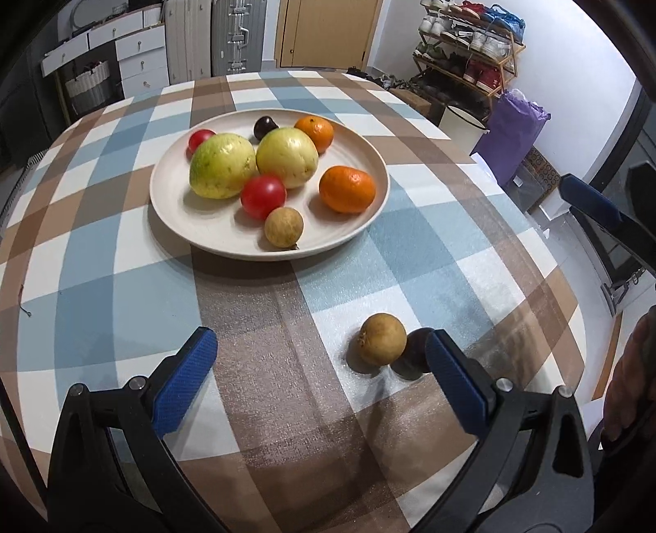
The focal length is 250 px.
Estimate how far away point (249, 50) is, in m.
1.17
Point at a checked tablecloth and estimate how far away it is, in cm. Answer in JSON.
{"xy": [122, 267], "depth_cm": 14.0}
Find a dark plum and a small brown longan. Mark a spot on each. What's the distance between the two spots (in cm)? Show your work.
Dark plum: at (264, 127), depth ≈ 22.1 cm
Small brown longan: at (283, 226), depth ≈ 14.9 cm
Gap in the image plane ≈ 11.4 cm
Depth gap = 22.1 − 14.9 = 7.2 cm
Total distance = √(gap in the image plane² + depth gap²) = √(11.4² + 7.2²) = 13.5 cm
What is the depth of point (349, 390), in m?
0.12
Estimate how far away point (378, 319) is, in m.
0.13
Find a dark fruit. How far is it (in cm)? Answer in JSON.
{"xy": [414, 361], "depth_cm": 12.4}
